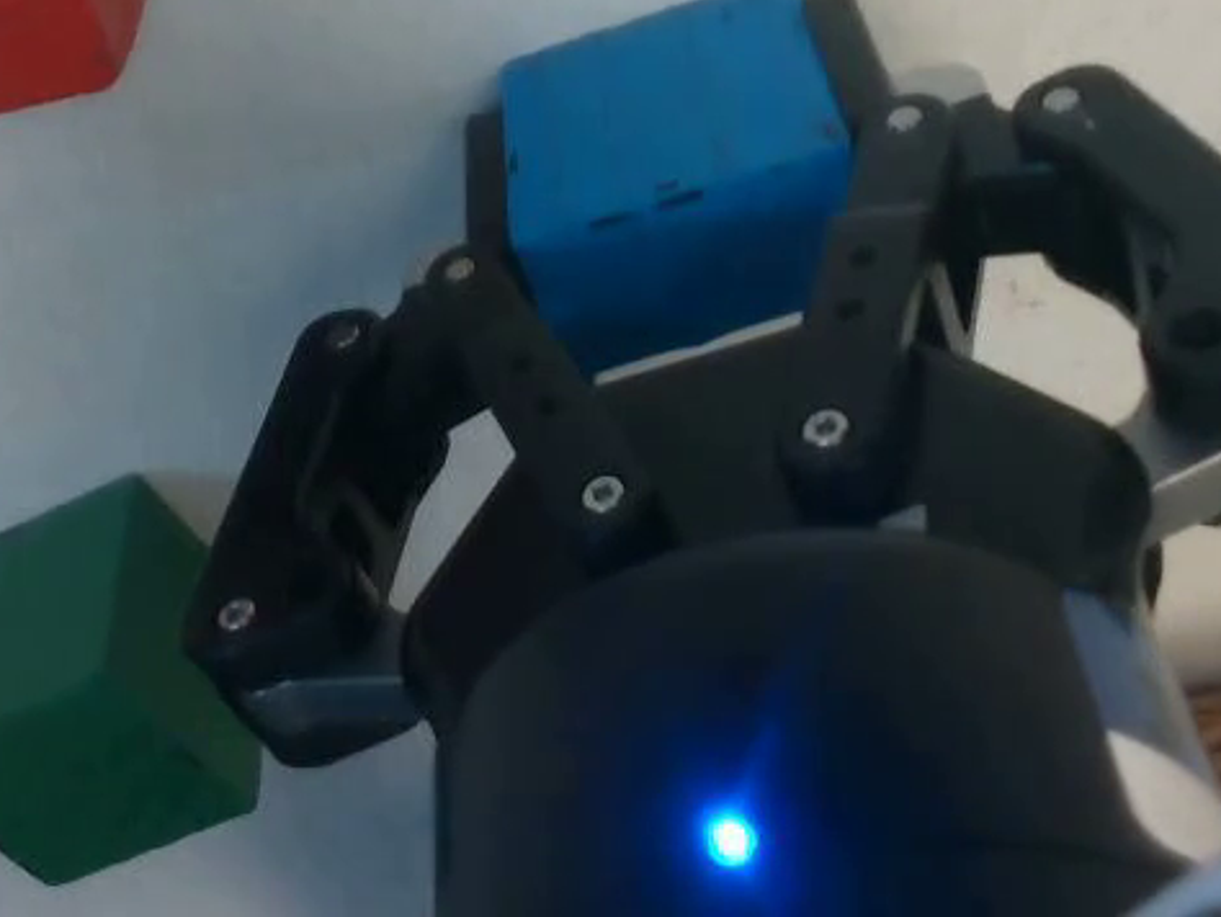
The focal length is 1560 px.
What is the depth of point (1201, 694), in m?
0.362
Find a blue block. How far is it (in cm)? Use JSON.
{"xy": [676, 171], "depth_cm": 22.2}
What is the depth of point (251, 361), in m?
0.295
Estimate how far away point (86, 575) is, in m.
0.295
